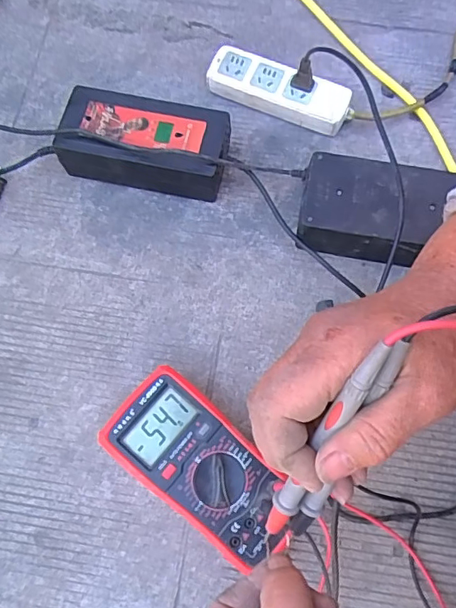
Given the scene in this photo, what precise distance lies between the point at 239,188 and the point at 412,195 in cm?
18.7

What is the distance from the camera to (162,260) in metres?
0.530

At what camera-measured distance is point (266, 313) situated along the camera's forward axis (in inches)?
20.11

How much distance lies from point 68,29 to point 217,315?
43.4cm

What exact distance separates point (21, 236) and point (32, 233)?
0.49 inches

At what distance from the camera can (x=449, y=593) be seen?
1.405 ft

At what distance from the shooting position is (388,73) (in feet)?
2.018

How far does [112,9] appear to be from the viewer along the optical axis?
64.1 cm

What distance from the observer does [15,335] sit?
0.502m

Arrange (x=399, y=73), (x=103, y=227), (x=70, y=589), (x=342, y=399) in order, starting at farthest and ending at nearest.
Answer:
1. (x=399, y=73)
2. (x=103, y=227)
3. (x=70, y=589)
4. (x=342, y=399)

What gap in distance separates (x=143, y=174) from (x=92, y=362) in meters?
0.206

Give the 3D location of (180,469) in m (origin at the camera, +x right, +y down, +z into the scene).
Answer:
(-0.040, 0.141, 0.416)

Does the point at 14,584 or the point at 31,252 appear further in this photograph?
the point at 31,252

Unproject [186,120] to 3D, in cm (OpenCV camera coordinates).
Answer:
(-4.4, -19.5, 51.6)

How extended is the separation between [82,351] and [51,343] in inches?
1.36

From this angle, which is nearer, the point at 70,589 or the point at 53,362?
the point at 70,589

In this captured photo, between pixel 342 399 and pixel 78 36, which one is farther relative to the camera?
pixel 78 36

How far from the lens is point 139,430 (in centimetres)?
42.6

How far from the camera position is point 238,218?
547 millimetres

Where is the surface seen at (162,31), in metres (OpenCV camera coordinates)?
(-0.085, -0.355, 0.633)

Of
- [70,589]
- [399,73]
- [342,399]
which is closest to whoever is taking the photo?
[342,399]

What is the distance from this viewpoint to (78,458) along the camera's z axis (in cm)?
46.3

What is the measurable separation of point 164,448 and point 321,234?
0.255 metres
